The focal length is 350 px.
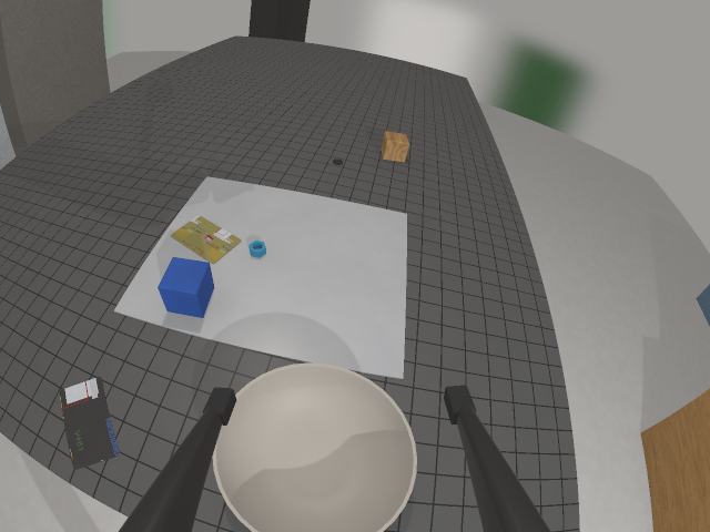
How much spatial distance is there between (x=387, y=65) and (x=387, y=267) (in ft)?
3.589

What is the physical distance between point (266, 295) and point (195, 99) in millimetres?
647

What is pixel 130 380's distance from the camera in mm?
286

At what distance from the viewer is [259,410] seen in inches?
10.91

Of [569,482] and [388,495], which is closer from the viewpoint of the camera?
[388,495]

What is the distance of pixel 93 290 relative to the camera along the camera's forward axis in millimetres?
344

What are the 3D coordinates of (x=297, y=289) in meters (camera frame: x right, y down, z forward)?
(-0.065, 0.027, 0.400)

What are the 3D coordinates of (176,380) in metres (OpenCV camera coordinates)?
(-0.172, 0.110, 0.299)

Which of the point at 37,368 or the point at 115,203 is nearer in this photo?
the point at 37,368

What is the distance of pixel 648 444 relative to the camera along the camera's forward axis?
1136 millimetres

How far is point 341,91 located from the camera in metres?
0.897

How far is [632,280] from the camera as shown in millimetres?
2072

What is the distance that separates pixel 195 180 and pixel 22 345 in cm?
35.8

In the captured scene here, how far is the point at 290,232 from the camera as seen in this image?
1.522 ft

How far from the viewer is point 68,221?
0.410 metres

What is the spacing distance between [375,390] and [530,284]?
31.6 centimetres

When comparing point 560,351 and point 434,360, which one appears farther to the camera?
point 560,351
